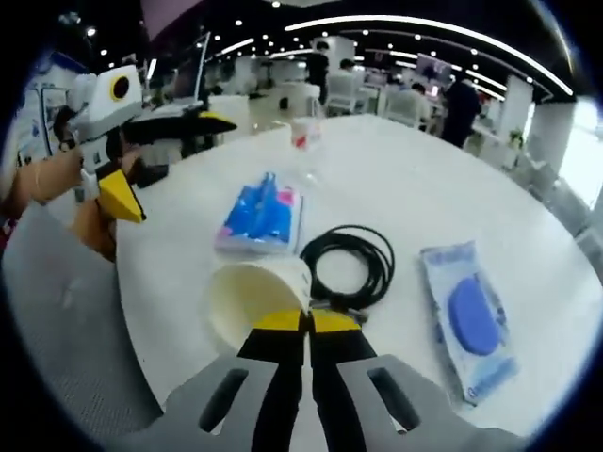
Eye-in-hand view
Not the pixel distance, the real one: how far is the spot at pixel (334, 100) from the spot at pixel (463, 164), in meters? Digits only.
2.527
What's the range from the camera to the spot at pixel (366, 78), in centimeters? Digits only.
268.4
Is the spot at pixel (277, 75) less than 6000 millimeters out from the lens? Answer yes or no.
Yes.
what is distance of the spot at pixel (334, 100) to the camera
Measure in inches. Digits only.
98.5
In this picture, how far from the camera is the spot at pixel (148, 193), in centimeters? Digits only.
34.7
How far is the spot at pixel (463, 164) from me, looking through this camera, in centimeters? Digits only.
52.5
